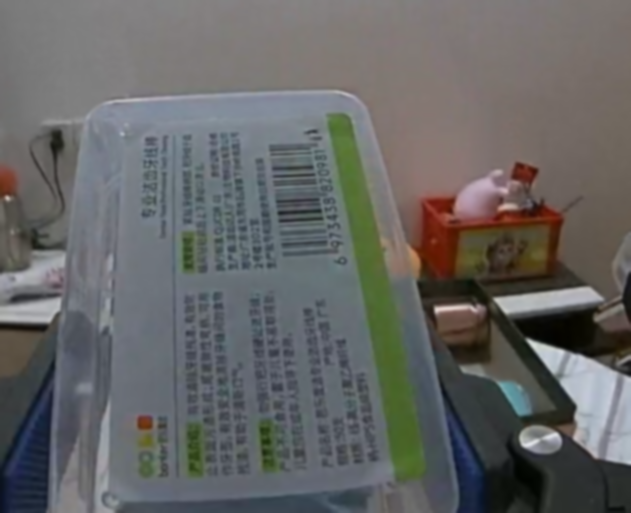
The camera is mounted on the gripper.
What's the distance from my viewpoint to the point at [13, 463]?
7 cm.

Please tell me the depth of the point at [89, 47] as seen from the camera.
132 cm.

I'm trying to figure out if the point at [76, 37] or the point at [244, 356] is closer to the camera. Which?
The point at [244, 356].

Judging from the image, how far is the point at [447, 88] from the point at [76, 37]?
94 cm.

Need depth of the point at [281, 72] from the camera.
141 cm.

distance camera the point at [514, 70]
148 cm.

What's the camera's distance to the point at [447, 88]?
147 cm.

